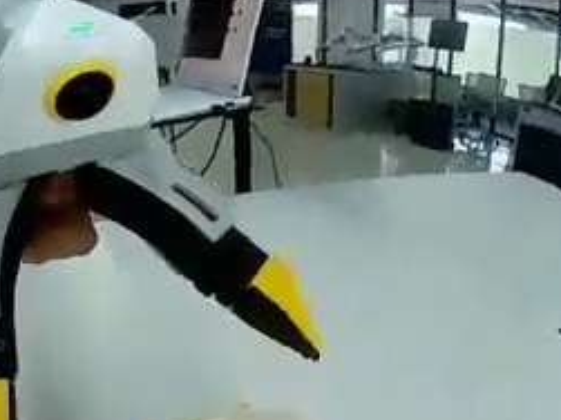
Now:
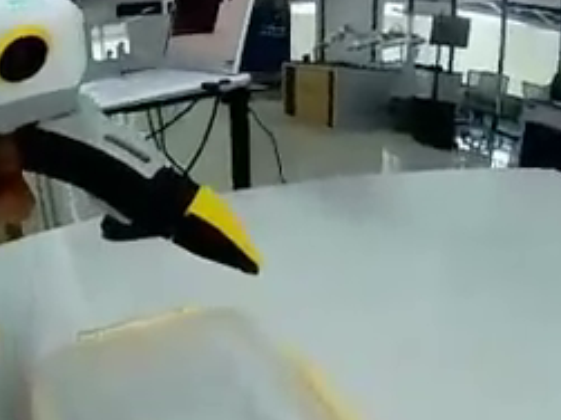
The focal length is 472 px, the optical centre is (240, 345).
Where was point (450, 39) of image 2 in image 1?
[448, 42]
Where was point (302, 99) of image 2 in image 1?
[303, 101]
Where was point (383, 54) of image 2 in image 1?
[382, 56]
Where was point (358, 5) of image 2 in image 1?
[359, 7]
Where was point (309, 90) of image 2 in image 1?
[309, 92]
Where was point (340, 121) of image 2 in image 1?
[339, 123]
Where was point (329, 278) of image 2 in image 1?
[309, 261]
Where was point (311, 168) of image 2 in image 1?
[309, 172]
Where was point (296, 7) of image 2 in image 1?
[298, 9]
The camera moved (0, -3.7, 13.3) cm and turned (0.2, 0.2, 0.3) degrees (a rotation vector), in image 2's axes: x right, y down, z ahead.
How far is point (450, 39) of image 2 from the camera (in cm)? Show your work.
Match in image 1: (448, 42)
Lens distortion: too large to triangulate
Depth ≈ 346.8 cm
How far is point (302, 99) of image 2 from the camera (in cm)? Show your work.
Match in image 1: (303, 101)
Lens distortion: too large to triangulate
Depth ≈ 466.5 cm
